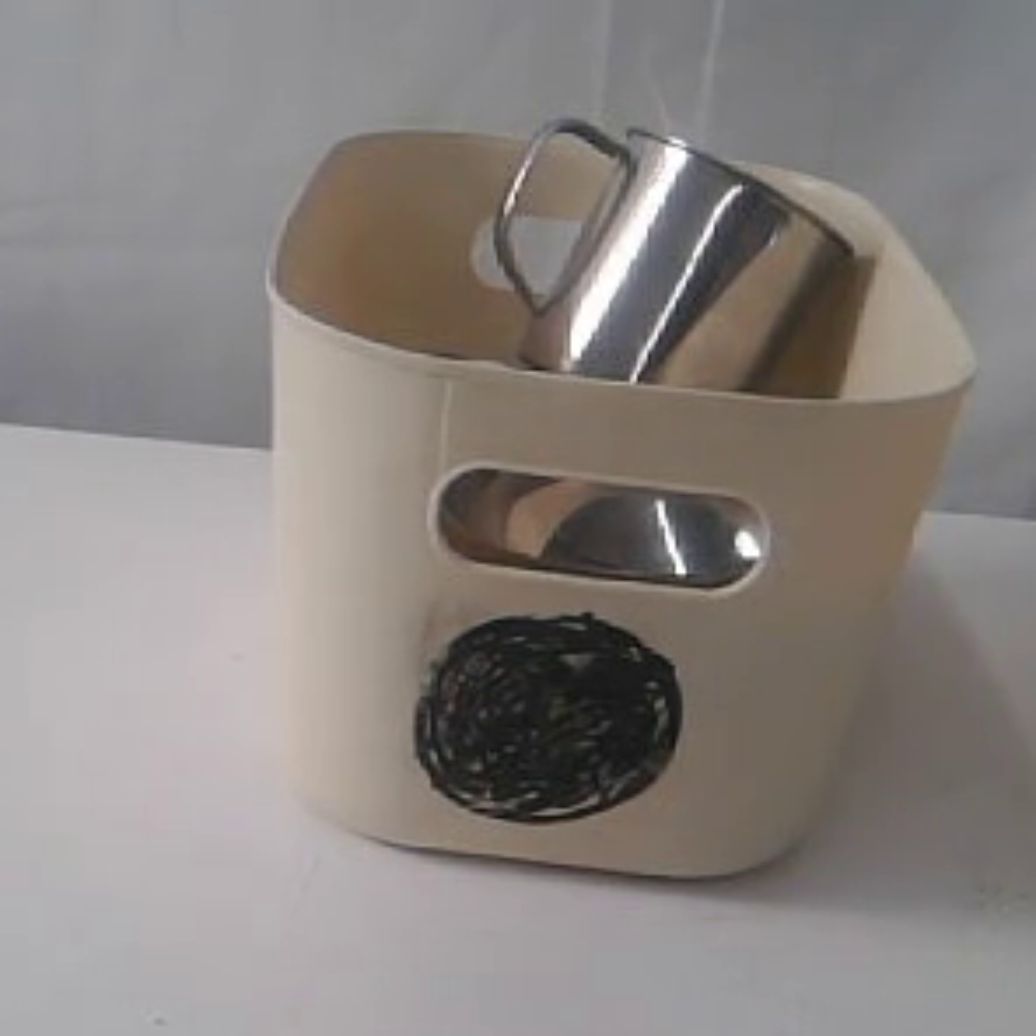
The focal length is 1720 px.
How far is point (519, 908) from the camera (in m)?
0.459
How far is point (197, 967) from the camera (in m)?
0.424
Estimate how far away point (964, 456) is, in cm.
75.4
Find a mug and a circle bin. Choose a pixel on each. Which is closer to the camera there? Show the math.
Mug: at (694, 271), depth ~ 52.6 cm
Circle bin: at (498, 708), depth ~ 43.7 cm
Comparison: 43.7 < 52.6
Closer to the camera: circle bin
